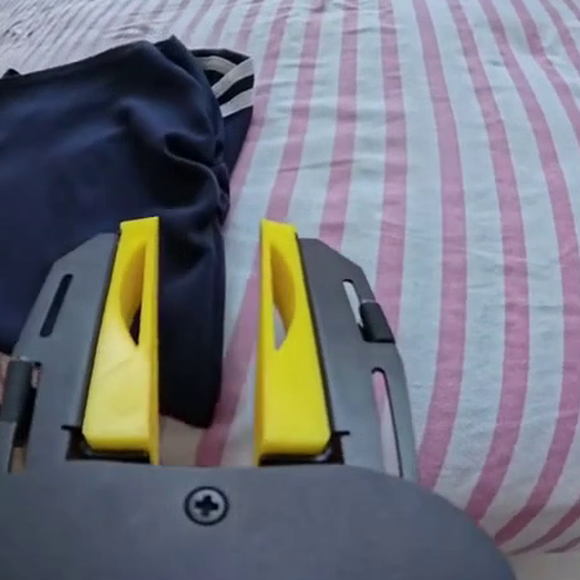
Q1. How much distance separates the camera from pixel (434, 14)?
a. 19.4 cm b. 12.1 cm c. 31.0 cm
A1. c

Q2. Which is further off, pixel (202, 199) or pixel (38, 349)?
a. pixel (202, 199) b. pixel (38, 349)
A2. a

Q3. Guess how far pixel (227, 147) is from the lens.
a. 27.3 cm b. 6.9 cm c. 13.8 cm
A3. a

Q4. What's the distance to pixel (479, 300) from the camera position?
a. 21.1 cm b. 9.8 cm
A4. a

